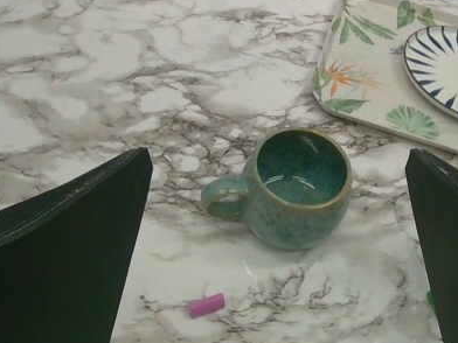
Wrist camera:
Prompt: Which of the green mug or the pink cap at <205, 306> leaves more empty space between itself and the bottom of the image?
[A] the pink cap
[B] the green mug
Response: B

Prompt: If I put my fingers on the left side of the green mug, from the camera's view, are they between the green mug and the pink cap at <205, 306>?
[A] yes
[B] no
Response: A

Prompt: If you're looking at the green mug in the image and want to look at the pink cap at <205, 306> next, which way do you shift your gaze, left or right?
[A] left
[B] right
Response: A

